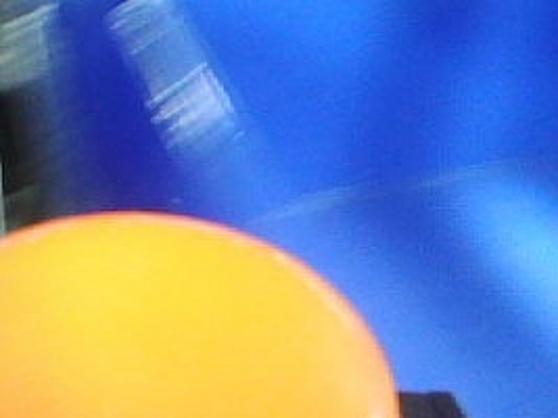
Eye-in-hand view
sensor-to-upright orange cylinder at pixel (126, 402) distance = 0.088 meters.
camera range to pixel (324, 247) = 0.628 meters.
viewer distance to pixel (337, 1) = 0.593 meters.
sensor-to-pixel (124, 373) distance = 0.090 meters.
camera-to-pixel (107, 299) distance = 0.097 meters.
